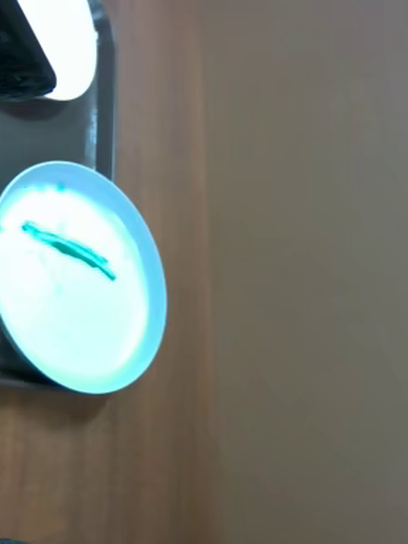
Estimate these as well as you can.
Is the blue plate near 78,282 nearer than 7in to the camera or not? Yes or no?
No.
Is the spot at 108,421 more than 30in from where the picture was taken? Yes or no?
No.
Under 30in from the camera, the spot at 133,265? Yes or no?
Yes.
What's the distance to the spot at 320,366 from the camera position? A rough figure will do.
22in.
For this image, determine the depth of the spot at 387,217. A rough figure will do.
23in.
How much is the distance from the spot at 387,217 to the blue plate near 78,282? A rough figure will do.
16in.
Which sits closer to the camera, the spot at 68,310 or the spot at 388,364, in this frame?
The spot at 68,310.
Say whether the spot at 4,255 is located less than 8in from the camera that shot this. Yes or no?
No.
